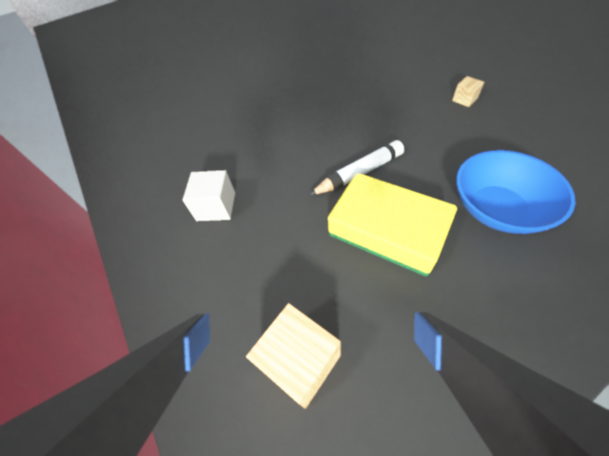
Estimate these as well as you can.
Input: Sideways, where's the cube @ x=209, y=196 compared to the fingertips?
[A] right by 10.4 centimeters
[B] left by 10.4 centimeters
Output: B
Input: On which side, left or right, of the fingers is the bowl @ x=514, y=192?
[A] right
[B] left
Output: A
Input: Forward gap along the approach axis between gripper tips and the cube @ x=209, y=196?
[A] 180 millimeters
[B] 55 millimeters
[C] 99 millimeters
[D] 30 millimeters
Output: A
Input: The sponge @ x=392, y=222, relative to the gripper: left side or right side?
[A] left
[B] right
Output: B
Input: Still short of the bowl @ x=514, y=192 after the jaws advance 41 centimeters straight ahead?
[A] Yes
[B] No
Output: B
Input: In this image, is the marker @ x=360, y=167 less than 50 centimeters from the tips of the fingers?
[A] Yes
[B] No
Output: A
